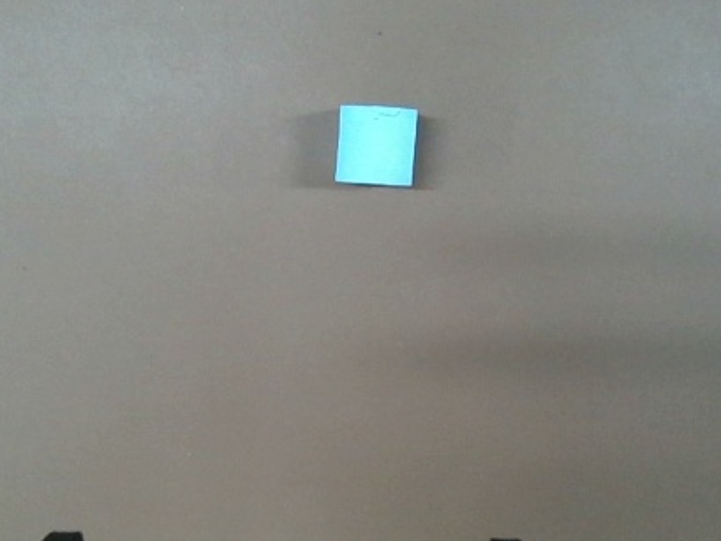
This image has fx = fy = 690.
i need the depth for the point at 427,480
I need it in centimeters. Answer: I'd estimate 66.3 cm.
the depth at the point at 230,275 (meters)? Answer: Around 0.627 m.
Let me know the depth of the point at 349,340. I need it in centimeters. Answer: It's about 64.0 cm away.
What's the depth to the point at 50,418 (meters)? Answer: The depth is 0.642 m.
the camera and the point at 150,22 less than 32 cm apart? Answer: No
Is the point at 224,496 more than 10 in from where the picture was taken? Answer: Yes
